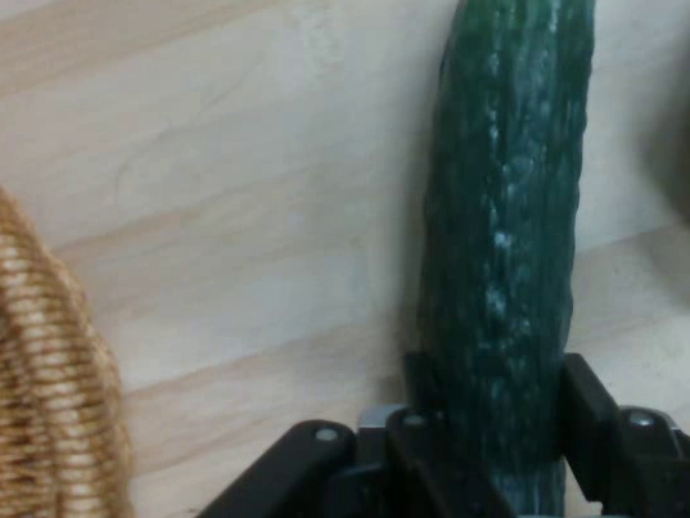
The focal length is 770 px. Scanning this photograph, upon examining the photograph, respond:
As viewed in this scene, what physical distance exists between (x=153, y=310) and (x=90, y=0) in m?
0.095

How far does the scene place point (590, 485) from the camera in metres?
0.146

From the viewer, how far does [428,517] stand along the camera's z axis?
108mm

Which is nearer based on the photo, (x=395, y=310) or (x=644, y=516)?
(x=644, y=516)

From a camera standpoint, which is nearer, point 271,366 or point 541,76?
point 541,76

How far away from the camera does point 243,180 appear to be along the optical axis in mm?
231

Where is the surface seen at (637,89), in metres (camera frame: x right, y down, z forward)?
(0.083, -0.048, 0.219)

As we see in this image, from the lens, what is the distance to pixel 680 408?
0.215 m

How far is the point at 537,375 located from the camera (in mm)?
162

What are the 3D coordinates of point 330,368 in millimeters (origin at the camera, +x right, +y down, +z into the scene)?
(-4, 32, 226)

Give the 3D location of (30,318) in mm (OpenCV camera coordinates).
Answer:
(-61, 12, 154)

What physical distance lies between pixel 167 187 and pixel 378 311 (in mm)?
73

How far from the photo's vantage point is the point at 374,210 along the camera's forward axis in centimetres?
22.6

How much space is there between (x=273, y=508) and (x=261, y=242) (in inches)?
4.99

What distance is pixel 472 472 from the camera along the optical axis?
112 mm

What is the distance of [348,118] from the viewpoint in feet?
0.747

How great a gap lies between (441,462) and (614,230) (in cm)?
12.5

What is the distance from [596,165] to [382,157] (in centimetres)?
6.1

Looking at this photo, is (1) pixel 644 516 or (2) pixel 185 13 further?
(2) pixel 185 13

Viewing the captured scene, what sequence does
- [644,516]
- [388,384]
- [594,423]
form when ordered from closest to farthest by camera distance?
1. [644,516]
2. [594,423]
3. [388,384]

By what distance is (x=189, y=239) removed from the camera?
0.761 ft

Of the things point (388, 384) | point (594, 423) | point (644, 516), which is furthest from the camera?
point (388, 384)

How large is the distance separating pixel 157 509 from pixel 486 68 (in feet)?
0.515
